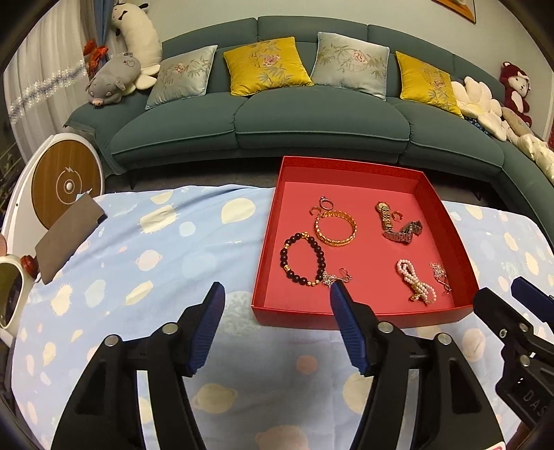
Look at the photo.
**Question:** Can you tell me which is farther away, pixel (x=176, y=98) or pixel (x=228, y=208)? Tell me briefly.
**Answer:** Pixel (x=176, y=98).

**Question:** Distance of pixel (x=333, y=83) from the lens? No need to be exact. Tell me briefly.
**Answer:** Roughly 888 mm from the viewpoint.

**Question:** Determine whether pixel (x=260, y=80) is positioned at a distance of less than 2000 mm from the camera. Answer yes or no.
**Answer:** yes

